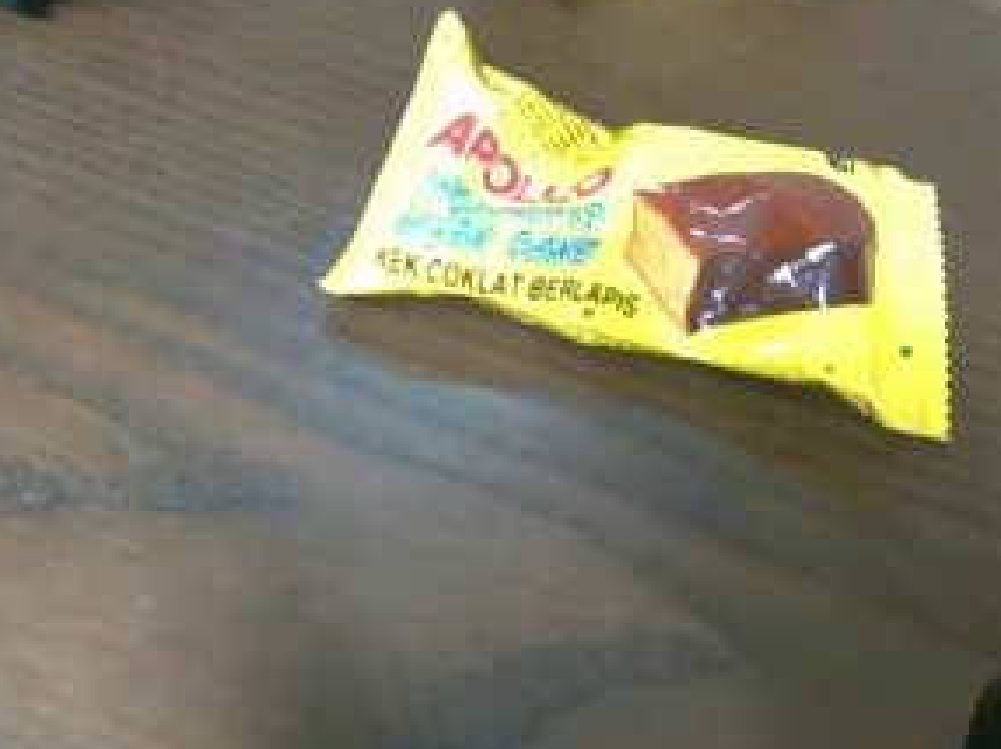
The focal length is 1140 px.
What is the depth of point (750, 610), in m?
0.192
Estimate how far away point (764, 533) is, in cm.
19.9
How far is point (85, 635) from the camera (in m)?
0.175
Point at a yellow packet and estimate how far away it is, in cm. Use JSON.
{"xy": [715, 250], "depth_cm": 19.5}
